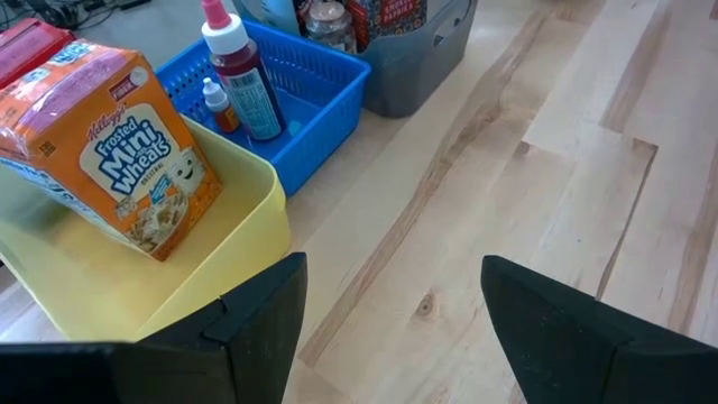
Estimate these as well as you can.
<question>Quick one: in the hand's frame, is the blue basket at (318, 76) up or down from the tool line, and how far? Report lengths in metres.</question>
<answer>0.053 metres up</answer>
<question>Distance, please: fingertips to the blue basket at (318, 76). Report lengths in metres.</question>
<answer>0.230 metres</answer>
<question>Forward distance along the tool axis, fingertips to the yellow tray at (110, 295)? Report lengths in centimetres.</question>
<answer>11.2 centimetres</answer>
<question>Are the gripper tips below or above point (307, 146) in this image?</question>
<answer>below</answer>
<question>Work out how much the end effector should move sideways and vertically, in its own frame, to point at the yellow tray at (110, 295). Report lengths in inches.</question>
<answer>7.2 inches to the left and 3.4 inches down</answer>
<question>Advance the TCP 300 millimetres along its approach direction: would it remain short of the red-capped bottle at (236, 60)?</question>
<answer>nope</answer>
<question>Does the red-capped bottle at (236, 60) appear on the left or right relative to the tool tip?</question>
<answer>left</answer>
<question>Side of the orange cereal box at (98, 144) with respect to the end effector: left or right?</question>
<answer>left</answer>
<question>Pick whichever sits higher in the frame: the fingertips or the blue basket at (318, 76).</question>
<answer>the blue basket at (318, 76)</answer>
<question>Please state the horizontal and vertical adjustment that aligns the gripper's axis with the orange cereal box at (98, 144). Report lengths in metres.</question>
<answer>0.145 metres to the left and 0.022 metres up</answer>
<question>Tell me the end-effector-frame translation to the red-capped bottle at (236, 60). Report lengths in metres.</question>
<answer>0.097 metres to the left, 0.064 metres up and 0.169 metres forward</answer>
